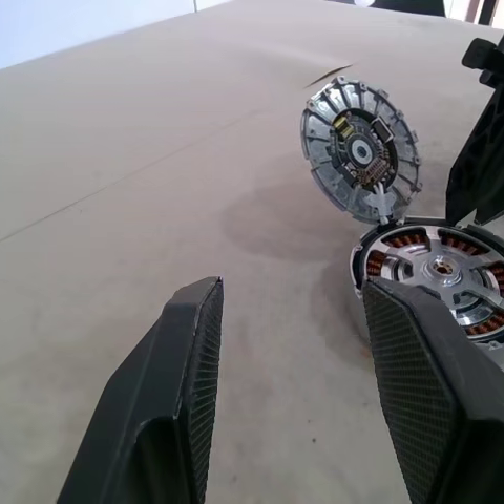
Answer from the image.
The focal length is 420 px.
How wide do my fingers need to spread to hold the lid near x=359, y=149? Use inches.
Looks like 3 inches.
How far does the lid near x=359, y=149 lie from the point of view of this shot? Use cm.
I'd say 23 centimetres.
